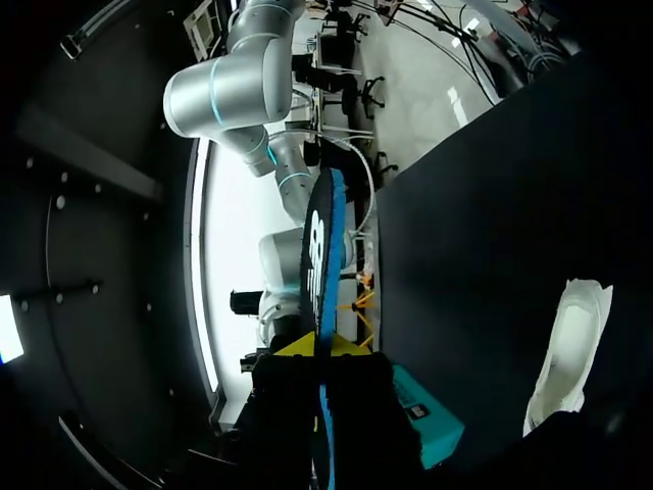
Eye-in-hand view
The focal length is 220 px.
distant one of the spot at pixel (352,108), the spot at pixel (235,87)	spot at pixel (352,108)
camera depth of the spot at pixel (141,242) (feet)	7
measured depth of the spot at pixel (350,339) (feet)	11
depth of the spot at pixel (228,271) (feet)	10
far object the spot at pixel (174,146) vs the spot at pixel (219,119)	spot at pixel (174,146)
